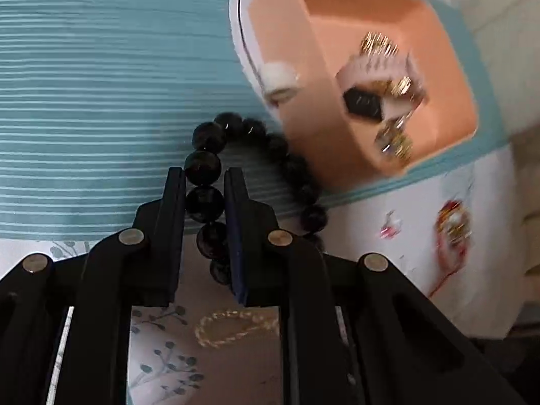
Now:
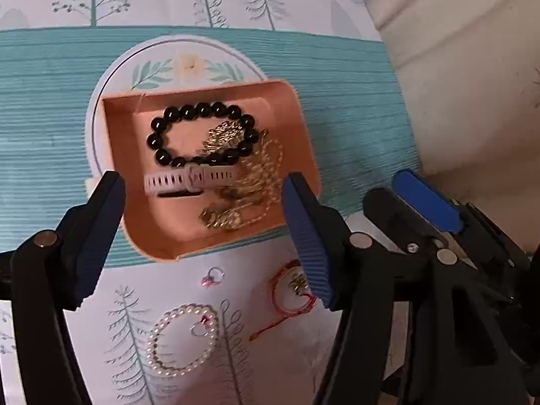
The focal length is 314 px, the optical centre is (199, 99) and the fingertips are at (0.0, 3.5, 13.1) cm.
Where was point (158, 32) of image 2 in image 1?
out of view
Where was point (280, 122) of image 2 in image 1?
[420, 47]
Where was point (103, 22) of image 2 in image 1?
out of view
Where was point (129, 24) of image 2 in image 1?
out of view
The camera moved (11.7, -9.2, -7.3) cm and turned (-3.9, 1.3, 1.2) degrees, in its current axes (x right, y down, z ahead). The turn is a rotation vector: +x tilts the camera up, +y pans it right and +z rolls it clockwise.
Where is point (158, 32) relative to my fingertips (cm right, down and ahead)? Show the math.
Match in image 1: out of view, so can't triangulate
Estimated depth ~ 32.3 cm
Right of the camera = (x - centre x) * depth / focal length = (158 - 199) * 32.3 / 314 = -4.2 cm
Down from the camera = (y - centre y) * depth / focal length = (32 - 99) * 32.3 / 314 = -6.9 cm
Offset = (right, down, depth) - fingertips = (-4.2, -6.9, 32.3) - (0.0, 3.5, 13.1) = (-4.2, -10.4, 19.2) cm
Between the fingers? no
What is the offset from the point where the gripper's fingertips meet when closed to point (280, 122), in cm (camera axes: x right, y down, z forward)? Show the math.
Match in image 1: (420, 47)
Lens distortion: too large to triangulate
Estimated depth ~ 31.2 cm
Right of the camera ~ 8.4 cm
Down from the camera ~ 2.4 cm
Offset = (right, down, depth) - fingertips = (8.4, 2.4, 31.2) - (0.0, 3.5, 13.1) = (8.4, -1.1, 18.1) cm
Between the fingers? no
